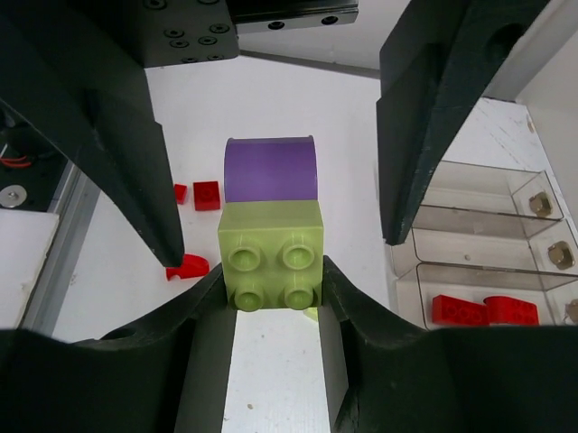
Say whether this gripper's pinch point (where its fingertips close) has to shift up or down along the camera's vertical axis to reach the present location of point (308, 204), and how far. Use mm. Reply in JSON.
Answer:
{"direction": "up", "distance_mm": 24}

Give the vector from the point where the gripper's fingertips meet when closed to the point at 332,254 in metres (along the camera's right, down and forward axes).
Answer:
(0.059, 0.026, 0.308)

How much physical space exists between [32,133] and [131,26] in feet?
1.292

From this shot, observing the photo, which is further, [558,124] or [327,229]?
[558,124]

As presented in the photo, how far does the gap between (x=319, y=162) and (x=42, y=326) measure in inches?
15.29

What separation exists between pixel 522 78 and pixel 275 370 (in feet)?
2.403

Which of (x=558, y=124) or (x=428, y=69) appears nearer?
(x=428, y=69)

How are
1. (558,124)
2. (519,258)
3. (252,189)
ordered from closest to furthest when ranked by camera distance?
1. (252,189)
2. (519,258)
3. (558,124)

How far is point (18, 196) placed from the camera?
41.5cm

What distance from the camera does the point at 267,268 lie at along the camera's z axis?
11.3 centimetres

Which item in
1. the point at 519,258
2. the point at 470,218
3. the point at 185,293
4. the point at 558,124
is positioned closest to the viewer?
the point at 185,293

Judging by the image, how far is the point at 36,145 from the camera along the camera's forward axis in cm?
42.5

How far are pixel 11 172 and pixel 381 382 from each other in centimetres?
52.1

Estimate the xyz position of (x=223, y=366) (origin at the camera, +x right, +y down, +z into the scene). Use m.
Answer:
(-0.021, 0.046, 0.110)

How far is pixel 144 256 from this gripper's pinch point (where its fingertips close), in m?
0.313

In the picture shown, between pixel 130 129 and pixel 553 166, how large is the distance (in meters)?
0.706

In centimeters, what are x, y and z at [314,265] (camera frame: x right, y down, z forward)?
(0.7, 1.5, 11.3)

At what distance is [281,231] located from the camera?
0.356 ft

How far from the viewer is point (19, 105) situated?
8.5 centimetres

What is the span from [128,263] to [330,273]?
350 mm

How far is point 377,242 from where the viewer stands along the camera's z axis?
0.478m

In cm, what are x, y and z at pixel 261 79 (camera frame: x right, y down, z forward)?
(-4.9, -23.0, 58.7)

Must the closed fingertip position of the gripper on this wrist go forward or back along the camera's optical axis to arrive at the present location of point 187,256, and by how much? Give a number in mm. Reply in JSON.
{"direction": "forward", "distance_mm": 241}

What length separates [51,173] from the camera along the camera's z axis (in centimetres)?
43.6

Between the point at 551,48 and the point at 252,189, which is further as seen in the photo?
the point at 551,48

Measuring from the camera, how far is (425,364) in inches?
1.62

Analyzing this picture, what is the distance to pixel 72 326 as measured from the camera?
365mm
